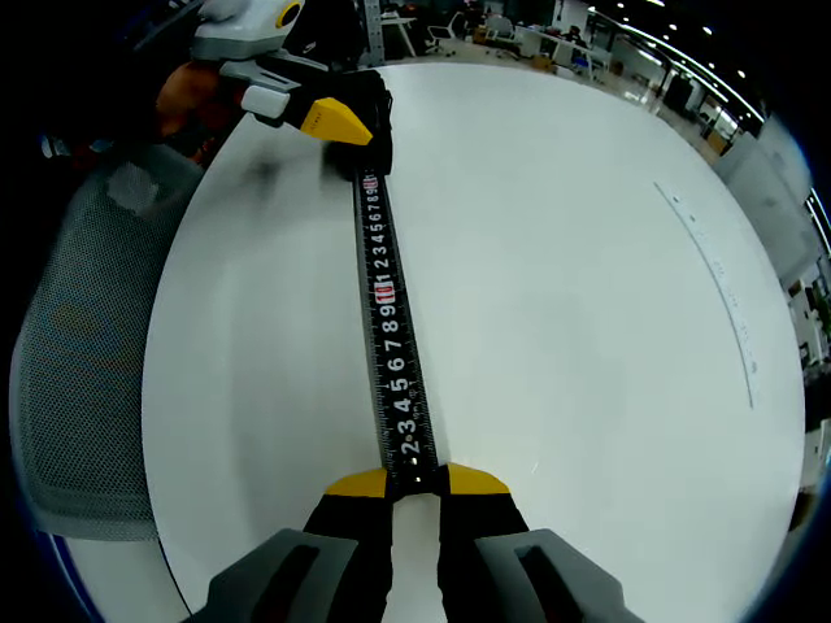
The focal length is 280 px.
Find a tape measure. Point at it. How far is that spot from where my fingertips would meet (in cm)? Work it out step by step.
Where the fingertips would meet: pixel (426, 457), depth ≈ 12.5 cm
Tape measure: pixel (399, 399), depth ≈ 11.6 cm
Forward = object depth - fingertip depth = 11.6 - 12.5 = -0.9 cm
Right of the fingertips ≈ -1.2 cm
Down from the fingertips ≈ -3.3 cm
Distance = √(forward² + right² + down²) = √((-0.9)² + (-1.2)² + (-3.3)²) = 3.6 cm
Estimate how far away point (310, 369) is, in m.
0.143
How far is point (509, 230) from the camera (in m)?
0.174
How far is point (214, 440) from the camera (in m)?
0.127
